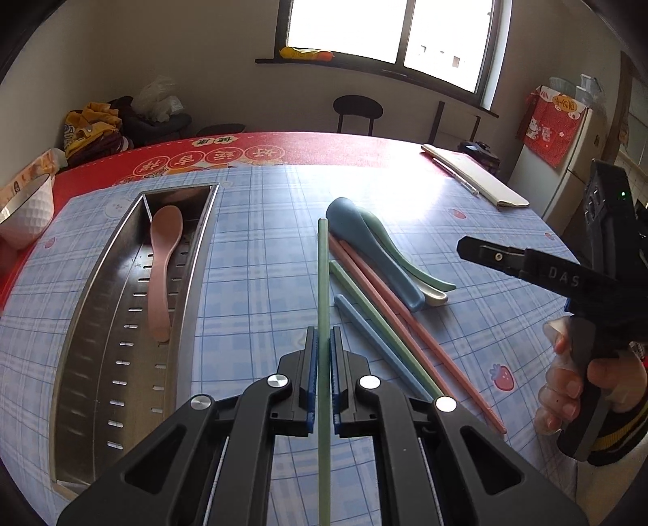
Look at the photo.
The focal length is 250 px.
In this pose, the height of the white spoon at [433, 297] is 1.7 cm.
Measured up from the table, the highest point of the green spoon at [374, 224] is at 2.5 cm.
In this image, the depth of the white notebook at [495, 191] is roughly 41.3 cm.
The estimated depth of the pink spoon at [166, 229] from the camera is 21.0 cm.
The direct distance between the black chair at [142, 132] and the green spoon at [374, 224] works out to 97.0 cm.
